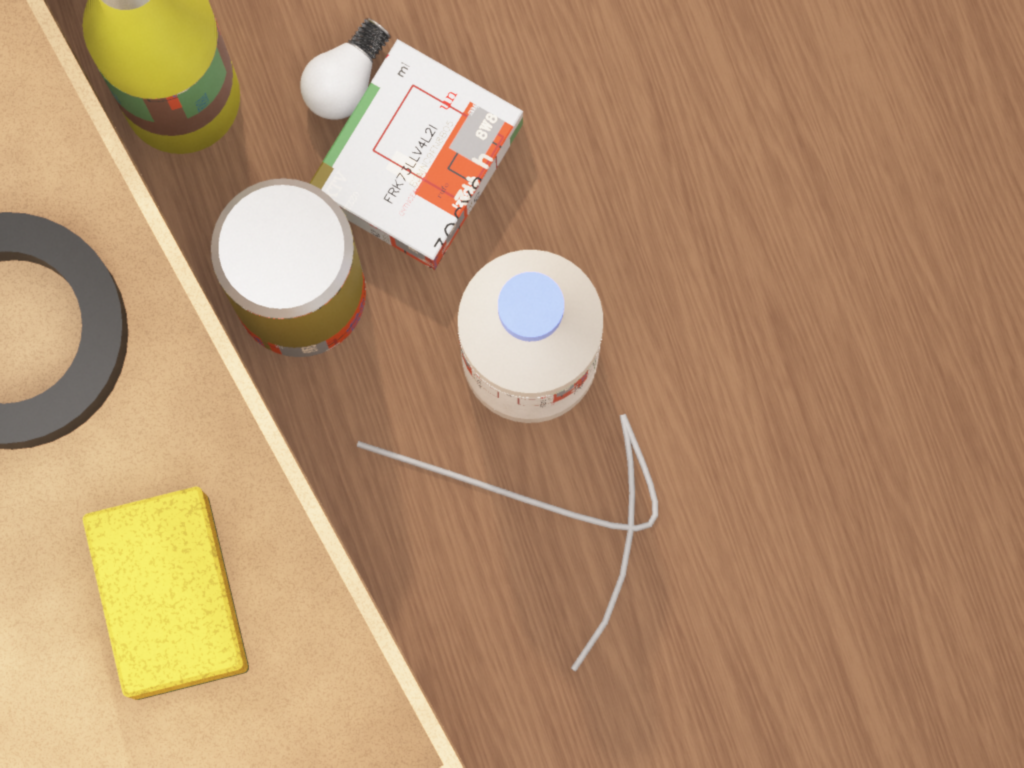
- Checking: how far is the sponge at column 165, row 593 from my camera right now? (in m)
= 1.44
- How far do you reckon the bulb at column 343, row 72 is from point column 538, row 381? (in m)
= 0.21
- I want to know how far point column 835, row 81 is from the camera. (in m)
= 1.51
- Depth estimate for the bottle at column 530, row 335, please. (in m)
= 1.35
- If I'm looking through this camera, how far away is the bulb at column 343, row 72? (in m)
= 1.48
